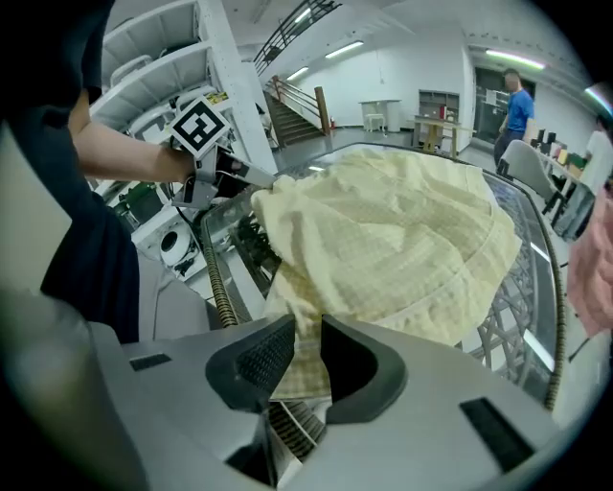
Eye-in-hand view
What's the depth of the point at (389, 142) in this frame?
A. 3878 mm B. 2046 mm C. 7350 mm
B
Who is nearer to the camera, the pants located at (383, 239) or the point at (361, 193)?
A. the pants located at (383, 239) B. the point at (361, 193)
A
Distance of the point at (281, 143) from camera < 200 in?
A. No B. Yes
B
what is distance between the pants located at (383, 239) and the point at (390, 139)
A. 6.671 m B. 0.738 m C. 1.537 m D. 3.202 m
D
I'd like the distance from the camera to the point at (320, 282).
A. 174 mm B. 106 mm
B
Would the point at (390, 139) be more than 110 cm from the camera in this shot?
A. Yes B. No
A
